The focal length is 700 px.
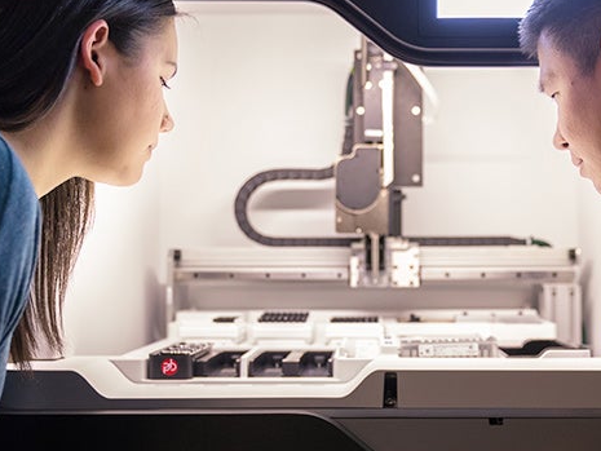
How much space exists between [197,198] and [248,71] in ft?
1.90

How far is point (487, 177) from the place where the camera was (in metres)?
2.85

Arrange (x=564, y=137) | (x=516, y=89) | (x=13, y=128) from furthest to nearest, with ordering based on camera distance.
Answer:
(x=516, y=89) → (x=564, y=137) → (x=13, y=128)

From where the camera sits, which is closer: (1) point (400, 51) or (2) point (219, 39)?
(1) point (400, 51)

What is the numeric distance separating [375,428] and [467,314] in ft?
4.76

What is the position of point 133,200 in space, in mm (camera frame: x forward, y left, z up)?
(2392, 558, 83)

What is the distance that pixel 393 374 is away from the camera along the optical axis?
1144 mm

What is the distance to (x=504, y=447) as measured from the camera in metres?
1.12

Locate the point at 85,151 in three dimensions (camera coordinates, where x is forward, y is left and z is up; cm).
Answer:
(106, 32, 11)

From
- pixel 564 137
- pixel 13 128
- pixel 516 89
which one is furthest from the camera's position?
pixel 516 89

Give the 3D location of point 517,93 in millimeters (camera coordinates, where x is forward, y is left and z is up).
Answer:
(2836, -906, 550)

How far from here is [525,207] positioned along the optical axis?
9.23 feet

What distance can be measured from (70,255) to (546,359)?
0.86 meters

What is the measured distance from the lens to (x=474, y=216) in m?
2.86

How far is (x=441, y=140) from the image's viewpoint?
288 centimetres

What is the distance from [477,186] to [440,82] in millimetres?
466

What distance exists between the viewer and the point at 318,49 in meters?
2.95

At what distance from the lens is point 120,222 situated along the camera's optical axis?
2.22 metres

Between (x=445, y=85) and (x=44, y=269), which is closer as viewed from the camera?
(x=44, y=269)

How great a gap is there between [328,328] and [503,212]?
1.05m

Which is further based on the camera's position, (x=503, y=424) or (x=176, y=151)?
(x=176, y=151)

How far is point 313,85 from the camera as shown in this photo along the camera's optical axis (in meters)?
2.95

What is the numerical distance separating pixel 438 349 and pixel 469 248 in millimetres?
847
